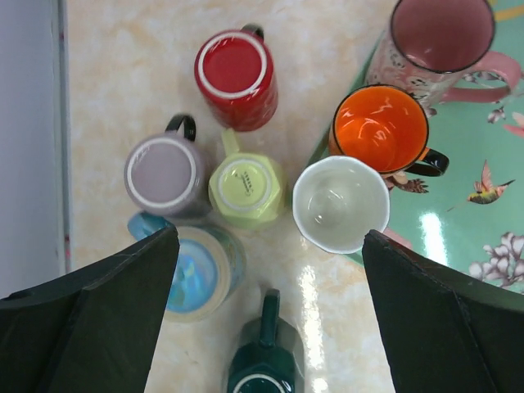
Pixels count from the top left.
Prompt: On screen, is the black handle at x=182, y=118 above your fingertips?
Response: Yes.

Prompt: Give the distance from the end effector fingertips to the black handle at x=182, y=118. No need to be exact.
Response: 25 cm, roughly.

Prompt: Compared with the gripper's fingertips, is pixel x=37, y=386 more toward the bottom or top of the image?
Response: Pixel x=37, y=386 is closer to the bottom edge than the gripper's fingertips.

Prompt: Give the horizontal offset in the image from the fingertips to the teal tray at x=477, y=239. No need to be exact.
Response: From here, 24 cm right.

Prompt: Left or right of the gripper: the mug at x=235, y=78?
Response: My answer: left.

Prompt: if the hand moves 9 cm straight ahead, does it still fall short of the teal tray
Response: Yes.

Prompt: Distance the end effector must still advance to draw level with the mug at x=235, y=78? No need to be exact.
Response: Estimated 21 cm.

